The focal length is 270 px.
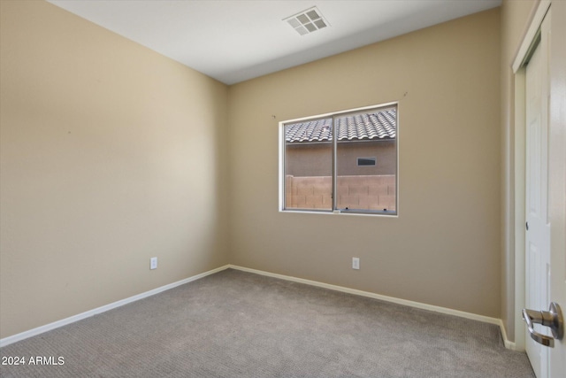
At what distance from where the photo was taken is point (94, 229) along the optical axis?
8.41ft

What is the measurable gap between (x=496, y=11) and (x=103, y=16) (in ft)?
11.4

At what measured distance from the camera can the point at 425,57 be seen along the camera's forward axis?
2602mm

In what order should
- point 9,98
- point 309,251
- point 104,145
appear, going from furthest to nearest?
point 309,251
point 104,145
point 9,98

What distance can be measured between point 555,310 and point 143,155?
10.8 feet

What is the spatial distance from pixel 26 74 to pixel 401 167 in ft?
11.2

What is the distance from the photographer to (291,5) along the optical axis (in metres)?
2.32

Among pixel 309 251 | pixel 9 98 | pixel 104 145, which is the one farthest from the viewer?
pixel 309 251

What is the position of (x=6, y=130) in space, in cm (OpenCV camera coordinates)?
(-212, -45, 206)

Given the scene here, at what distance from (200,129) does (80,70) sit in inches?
55.1

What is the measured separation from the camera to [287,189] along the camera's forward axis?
367cm

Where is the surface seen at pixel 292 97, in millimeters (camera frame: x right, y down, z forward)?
(120, -1178, 3469)

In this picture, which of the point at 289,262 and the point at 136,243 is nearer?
the point at 136,243

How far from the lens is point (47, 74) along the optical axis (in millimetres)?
2273

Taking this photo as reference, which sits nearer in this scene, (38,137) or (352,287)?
(38,137)

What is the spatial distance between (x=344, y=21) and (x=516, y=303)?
2.69 m

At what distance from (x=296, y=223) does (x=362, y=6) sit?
2.36 meters

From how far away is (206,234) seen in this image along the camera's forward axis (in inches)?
147

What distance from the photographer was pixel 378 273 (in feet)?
9.41

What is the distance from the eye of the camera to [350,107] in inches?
120

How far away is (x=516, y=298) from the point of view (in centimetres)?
190

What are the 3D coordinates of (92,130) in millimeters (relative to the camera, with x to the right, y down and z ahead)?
(-1817, -557, 2559)

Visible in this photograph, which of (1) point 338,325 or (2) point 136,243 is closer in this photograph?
(1) point 338,325
